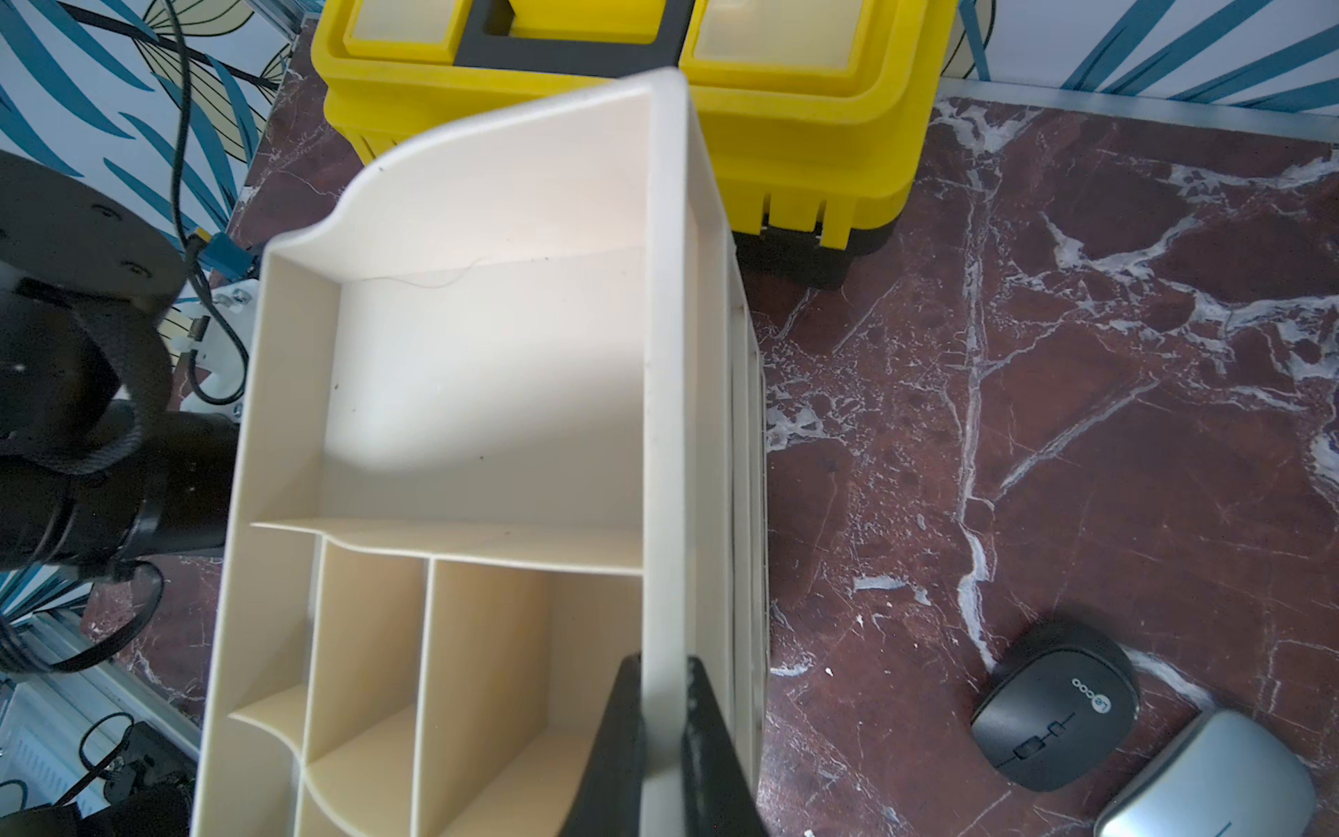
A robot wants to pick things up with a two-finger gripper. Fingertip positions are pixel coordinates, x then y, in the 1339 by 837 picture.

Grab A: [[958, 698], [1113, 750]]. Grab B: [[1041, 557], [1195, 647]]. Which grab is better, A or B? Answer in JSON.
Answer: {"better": "A", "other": "misses"}

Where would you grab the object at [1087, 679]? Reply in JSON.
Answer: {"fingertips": [[988, 642], [1111, 761]]}

